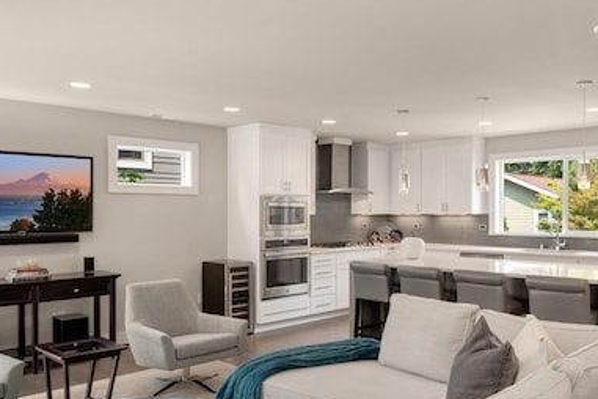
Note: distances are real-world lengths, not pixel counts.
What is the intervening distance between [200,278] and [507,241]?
168 inches

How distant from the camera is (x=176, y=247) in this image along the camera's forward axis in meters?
6.74

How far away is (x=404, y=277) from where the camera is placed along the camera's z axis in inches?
196

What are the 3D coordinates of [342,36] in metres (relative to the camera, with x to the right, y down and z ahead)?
(0.28, -1.00, 3.54)

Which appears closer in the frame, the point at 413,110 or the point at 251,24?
the point at 251,24

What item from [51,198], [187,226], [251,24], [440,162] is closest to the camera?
[251,24]

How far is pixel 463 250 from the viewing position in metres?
7.65

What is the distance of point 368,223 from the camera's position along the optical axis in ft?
30.1

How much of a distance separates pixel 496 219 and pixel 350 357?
5.08 meters

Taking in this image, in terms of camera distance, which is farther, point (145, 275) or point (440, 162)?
point (440, 162)

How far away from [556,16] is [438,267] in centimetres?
234

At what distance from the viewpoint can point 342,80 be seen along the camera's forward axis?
15.3ft

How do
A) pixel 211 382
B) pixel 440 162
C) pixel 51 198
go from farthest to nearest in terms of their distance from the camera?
1. pixel 440 162
2. pixel 51 198
3. pixel 211 382

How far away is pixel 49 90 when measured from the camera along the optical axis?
5.14m

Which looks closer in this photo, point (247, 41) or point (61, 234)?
point (247, 41)

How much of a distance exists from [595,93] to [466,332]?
120 inches

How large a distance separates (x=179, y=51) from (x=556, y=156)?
5420mm

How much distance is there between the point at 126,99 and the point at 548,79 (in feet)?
12.4

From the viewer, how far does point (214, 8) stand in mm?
3114

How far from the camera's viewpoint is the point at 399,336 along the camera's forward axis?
3.34 m

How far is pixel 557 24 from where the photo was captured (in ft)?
10.5

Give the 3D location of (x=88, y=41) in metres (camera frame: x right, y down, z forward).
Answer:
(-1.32, -0.98, 3.71)

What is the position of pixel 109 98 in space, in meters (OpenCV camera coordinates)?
(-1.76, -0.93, 5.44)
